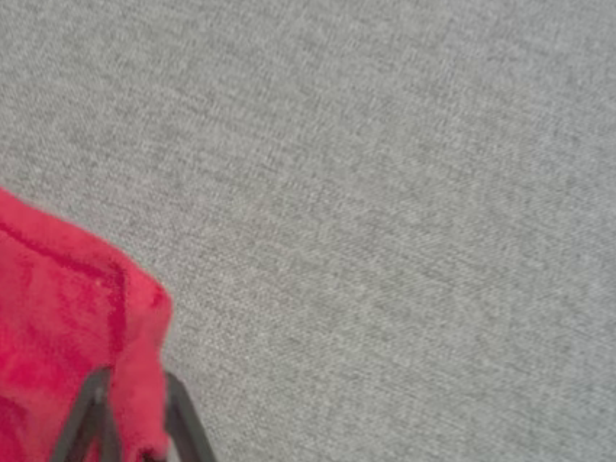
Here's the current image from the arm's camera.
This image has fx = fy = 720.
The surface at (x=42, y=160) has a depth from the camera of 0.163 metres.
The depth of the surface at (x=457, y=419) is 0.170 metres.
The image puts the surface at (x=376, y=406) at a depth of 0.165 metres.
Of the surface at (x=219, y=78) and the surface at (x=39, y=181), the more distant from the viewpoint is the surface at (x=219, y=78).
